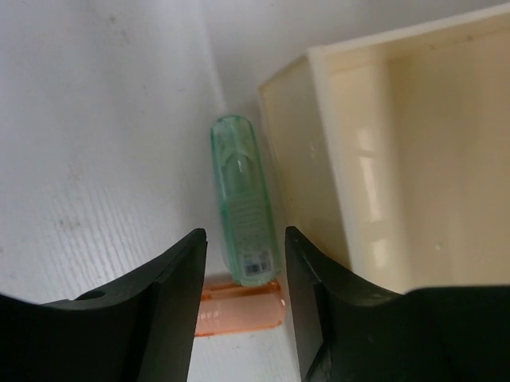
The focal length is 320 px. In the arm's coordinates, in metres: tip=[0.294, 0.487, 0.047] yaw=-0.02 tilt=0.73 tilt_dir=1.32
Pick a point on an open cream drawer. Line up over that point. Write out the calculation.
Open cream drawer: at (374, 143)
Where the gripper would land: (244, 232)
Error right in the image ~ 0.073 m
Error up in the image ~ 0.040 m
Image right, in the arm's axes = (cos(yaw), sin(yaw)) = (cos(-0.02), sin(-0.02)) = (1.000, -0.020)
Image up, in the arm's axes = (-sin(yaw), cos(yaw)) = (0.020, 1.000)
Move = error right * image right + error up * image up = 0.073 * (1.000, -0.020) + 0.040 * (0.020, 1.000) = (0.074, 0.039) m
Target = tip + move = (0.294, 0.487) + (0.074, 0.039) = (0.368, 0.526) m
Distance to move = sqrt(0.074**2 + 0.039**2) = 0.084 m
Already lined up (within 0.02 m)? 0.084 >= 0.02, so no
